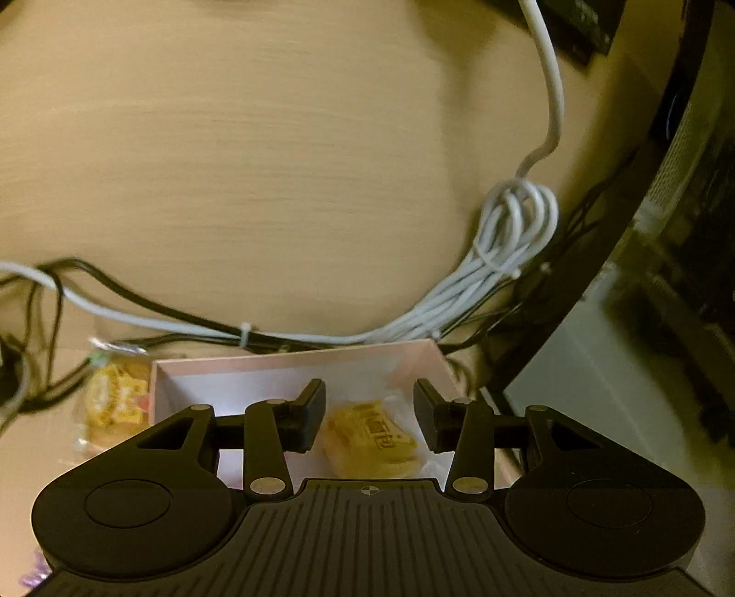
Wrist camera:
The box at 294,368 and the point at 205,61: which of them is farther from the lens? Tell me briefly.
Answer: The box at 294,368 is further.
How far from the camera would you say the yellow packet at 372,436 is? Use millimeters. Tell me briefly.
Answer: 210mm, roughly.
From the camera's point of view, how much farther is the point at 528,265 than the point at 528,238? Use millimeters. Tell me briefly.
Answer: It's 72mm deeper.
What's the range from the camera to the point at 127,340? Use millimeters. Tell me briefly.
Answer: Approximately 230mm.
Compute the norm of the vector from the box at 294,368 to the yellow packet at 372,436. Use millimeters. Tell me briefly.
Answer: Best guess: 66mm.
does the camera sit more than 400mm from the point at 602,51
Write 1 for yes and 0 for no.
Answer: 0
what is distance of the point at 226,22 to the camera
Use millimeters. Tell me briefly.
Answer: I'd say 118mm.
